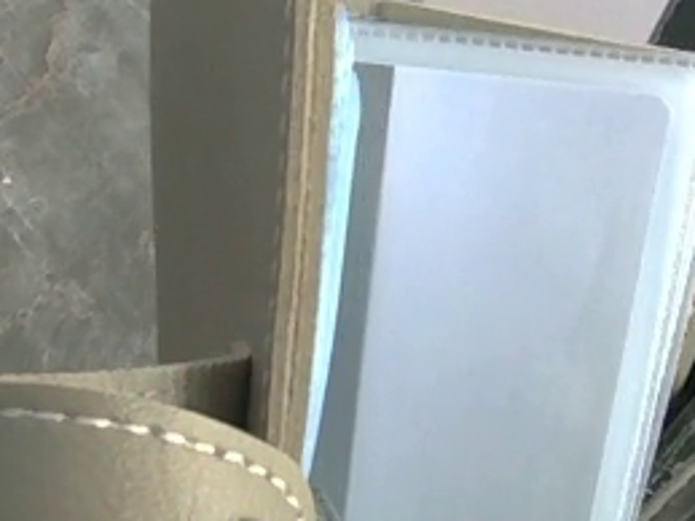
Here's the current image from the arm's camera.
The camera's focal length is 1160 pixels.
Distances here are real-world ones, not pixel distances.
Please estimate how far the point at (428, 428) lies from the point at (460, 465). Answer: 6 millimetres.
Estimate the camera's range to the point at (428, 428). Answer: 147 millimetres.
Which one is less deep in the scene, the point at (105, 12) or the point at (478, 55)? Answer: The point at (478, 55).
What's the distance from my viewpoint to the point at (374, 192)? Answer: 145 millimetres.
Find the real distance, not the image one, between the point at (591, 140) and the point at (105, 12). Answer: 296 millimetres.
Given 300 millimetres, is the point at (591, 140) nearer the camera than that? Answer: Yes.
